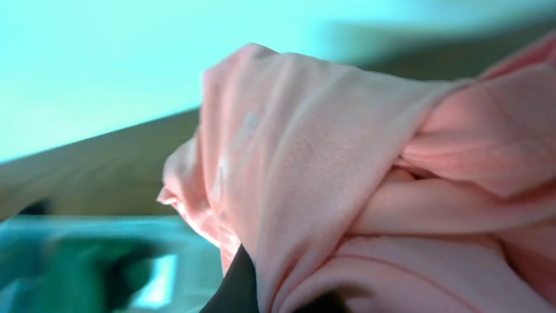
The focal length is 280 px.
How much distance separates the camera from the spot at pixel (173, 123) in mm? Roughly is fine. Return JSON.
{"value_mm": 572}
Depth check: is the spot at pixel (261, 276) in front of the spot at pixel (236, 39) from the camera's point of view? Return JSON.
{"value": true}
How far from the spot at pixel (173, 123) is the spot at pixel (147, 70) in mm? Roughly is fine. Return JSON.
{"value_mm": 172}
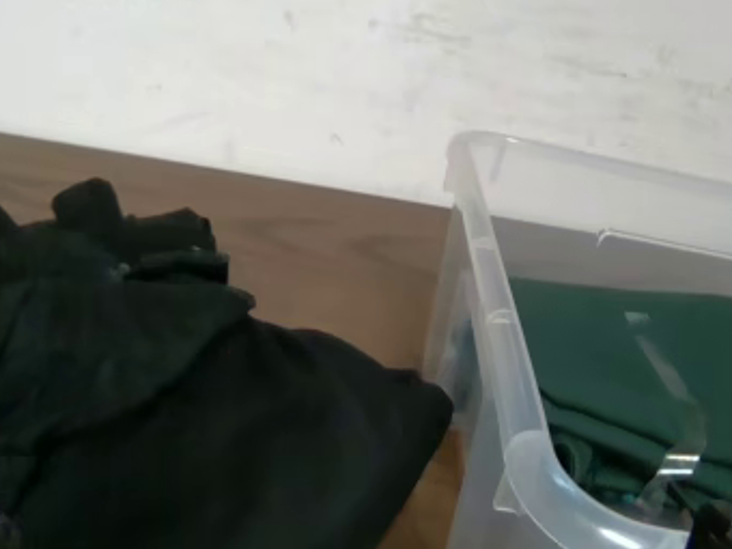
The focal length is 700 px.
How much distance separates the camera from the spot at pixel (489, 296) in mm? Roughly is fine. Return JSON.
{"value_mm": 234}
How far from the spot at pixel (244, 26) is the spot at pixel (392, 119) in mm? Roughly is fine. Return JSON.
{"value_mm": 140}
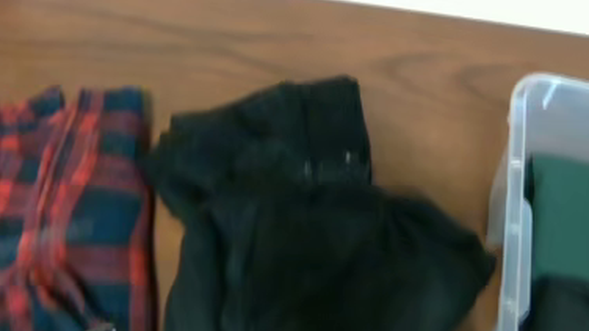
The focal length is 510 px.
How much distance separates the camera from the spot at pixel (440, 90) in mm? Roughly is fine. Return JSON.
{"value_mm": 542}
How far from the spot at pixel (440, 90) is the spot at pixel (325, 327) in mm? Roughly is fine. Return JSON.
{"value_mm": 297}
